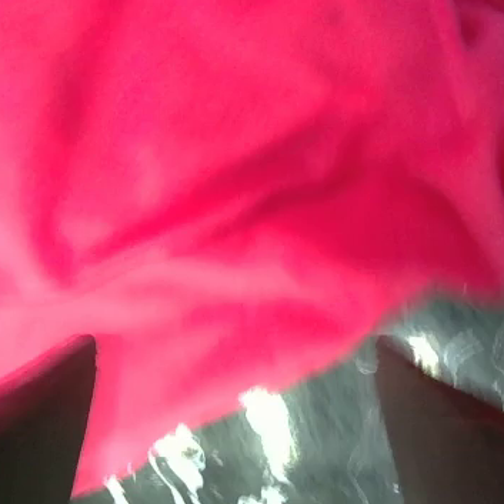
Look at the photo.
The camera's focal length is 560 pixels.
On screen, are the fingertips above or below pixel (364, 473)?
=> above
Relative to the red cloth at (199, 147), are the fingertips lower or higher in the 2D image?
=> lower
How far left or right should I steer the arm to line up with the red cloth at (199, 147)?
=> left by 0.8cm
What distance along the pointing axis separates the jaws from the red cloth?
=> 3.8cm
